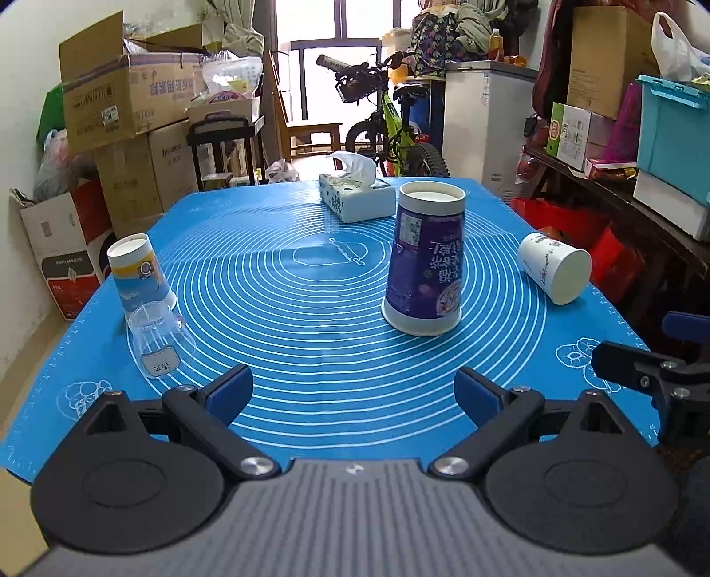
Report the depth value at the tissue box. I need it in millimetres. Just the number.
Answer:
476
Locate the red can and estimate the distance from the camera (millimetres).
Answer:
No red can visible.
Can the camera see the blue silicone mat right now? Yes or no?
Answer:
Yes.
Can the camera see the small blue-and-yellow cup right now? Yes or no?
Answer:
Yes.
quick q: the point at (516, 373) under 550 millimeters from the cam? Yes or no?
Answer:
Yes.
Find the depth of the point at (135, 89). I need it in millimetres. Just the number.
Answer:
576
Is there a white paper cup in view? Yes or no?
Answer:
Yes.
